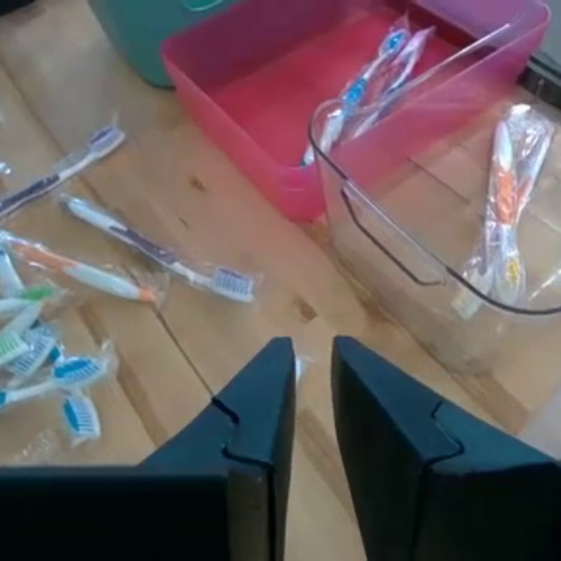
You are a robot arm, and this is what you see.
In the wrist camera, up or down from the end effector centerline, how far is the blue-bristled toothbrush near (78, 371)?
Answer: Nudge it 4.0 inches down.
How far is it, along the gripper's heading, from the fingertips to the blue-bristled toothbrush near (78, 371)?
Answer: 6.5 inches in the pointing direction.
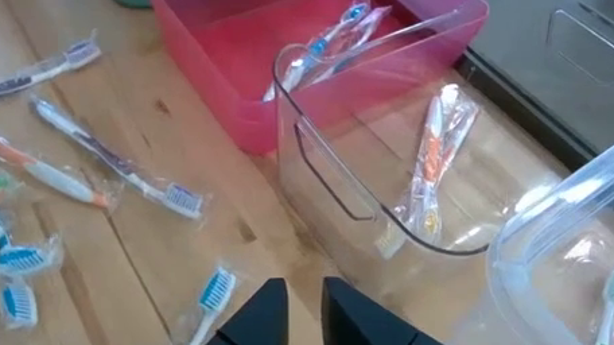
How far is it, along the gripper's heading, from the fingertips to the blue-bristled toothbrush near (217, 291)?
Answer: 6.2 inches in the pointing direction.
